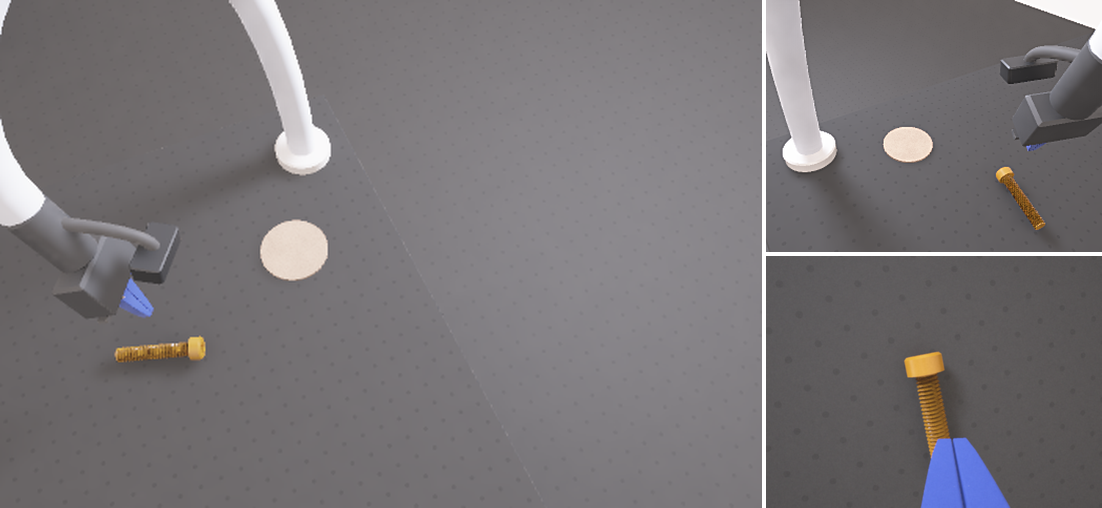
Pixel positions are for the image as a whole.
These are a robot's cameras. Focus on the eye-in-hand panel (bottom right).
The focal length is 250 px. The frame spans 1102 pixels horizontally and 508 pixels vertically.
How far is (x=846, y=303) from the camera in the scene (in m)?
0.205

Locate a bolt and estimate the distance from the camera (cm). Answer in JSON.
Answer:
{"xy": [930, 395], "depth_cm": 20.3}

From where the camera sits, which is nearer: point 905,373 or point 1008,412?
point 905,373

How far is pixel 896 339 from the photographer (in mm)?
215

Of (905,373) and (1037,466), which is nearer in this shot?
(905,373)

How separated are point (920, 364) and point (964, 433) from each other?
85mm

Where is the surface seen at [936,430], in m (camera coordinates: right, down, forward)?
(0.002, 0.040, 0.206)

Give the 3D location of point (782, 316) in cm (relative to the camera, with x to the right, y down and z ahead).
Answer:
(-11.9, -5.1, 19.7)

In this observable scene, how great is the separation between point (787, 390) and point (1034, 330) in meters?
0.223

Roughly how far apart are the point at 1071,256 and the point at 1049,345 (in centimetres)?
8.6

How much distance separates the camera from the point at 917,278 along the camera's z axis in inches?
8.40

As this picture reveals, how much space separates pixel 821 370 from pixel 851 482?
10.0 centimetres

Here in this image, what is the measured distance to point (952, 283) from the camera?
21.9 cm

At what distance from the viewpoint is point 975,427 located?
0.775ft

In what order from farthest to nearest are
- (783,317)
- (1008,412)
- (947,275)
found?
(1008,412) → (947,275) → (783,317)

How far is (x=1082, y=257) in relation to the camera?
241 millimetres

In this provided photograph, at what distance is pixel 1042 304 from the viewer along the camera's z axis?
0.778ft

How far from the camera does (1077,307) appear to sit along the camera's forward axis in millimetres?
244
